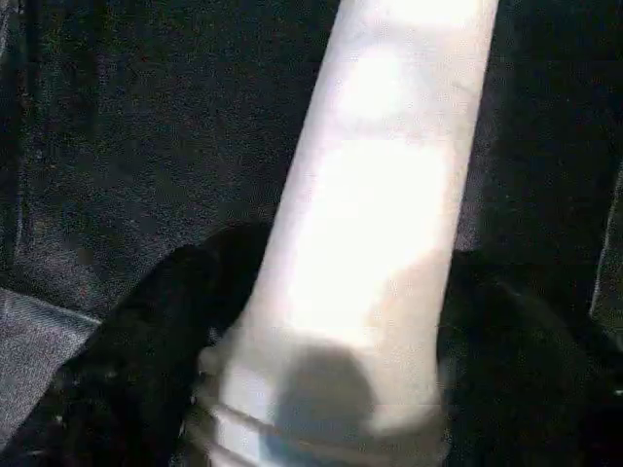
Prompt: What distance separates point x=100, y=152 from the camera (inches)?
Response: 4.8 in.

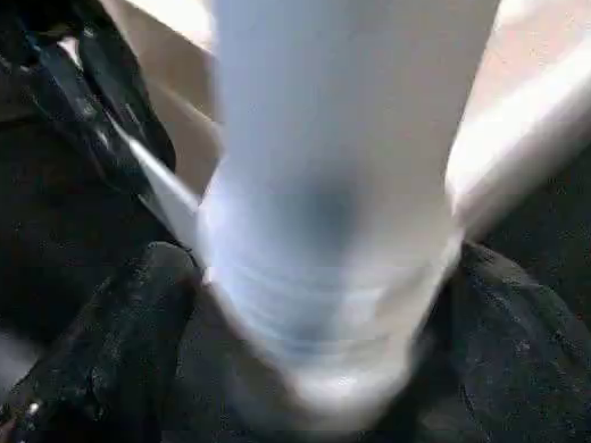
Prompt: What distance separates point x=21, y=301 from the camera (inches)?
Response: 6.1 in.

